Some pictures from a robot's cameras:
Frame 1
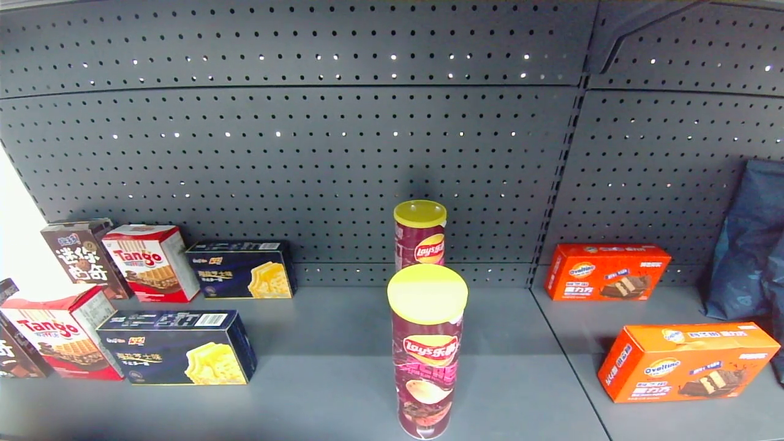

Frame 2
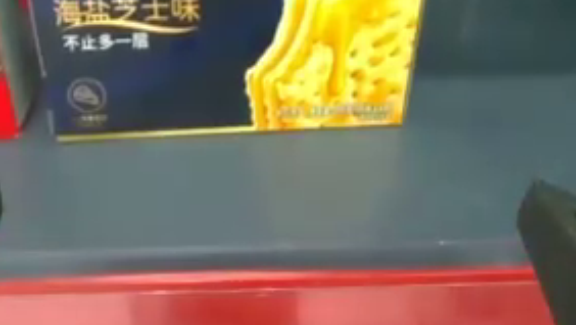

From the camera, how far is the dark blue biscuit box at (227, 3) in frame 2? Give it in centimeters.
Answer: 25.6
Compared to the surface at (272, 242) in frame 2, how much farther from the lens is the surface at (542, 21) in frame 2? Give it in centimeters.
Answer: 18.3
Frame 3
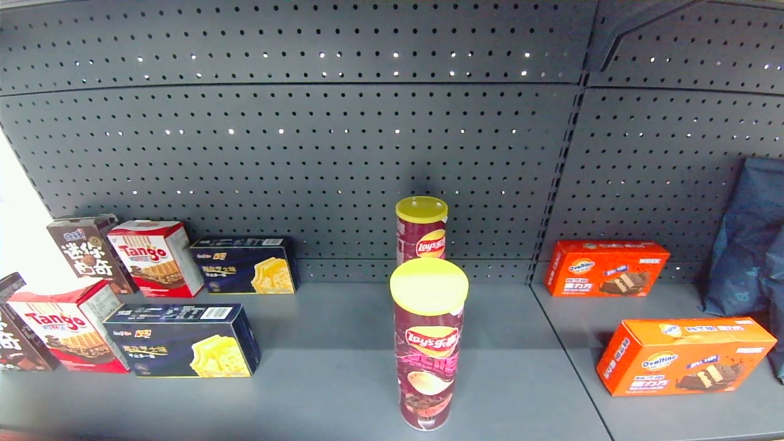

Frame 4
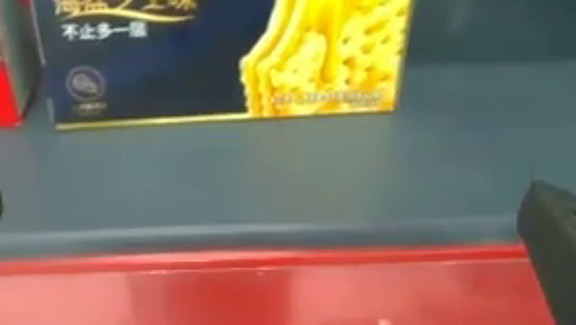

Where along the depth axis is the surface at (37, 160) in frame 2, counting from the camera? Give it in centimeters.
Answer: 26.1
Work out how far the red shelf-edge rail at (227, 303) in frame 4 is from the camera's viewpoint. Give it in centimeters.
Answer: 22.5
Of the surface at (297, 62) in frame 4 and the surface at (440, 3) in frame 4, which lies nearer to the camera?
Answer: surface at (297, 62) in frame 4
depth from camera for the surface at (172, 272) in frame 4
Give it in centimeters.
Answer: 22.1
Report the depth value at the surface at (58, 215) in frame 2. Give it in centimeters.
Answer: 23.3
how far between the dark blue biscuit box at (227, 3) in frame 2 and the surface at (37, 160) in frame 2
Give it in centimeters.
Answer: 9.7
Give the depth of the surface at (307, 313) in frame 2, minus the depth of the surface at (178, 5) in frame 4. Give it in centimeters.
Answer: -4.1
